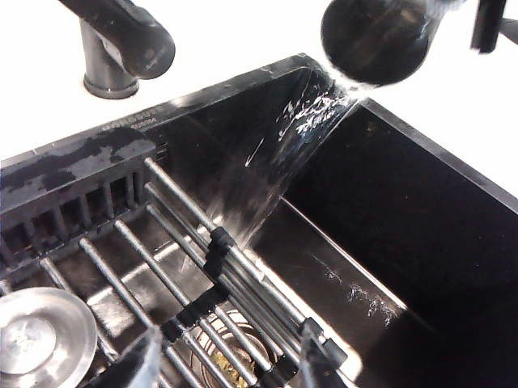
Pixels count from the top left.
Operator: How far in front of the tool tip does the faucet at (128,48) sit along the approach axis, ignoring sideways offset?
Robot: 20.2 cm
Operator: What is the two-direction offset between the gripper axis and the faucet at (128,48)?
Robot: left by 8.6 cm / up by 4.5 cm
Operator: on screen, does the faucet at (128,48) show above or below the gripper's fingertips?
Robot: above
